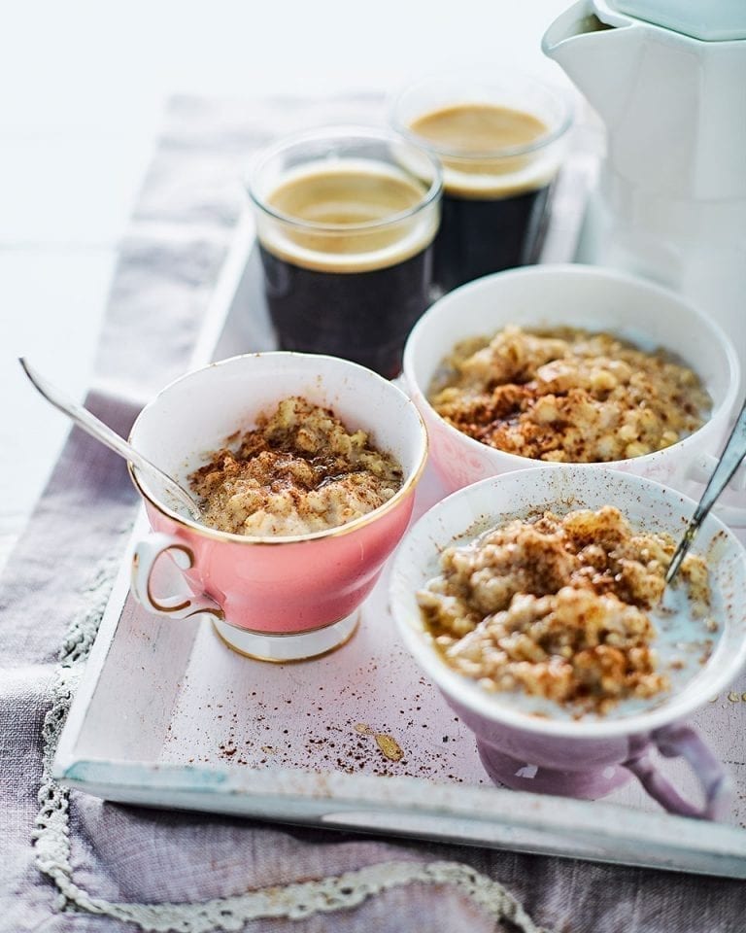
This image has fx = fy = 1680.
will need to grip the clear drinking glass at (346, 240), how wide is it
0.066 metres
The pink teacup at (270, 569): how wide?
0.095 metres
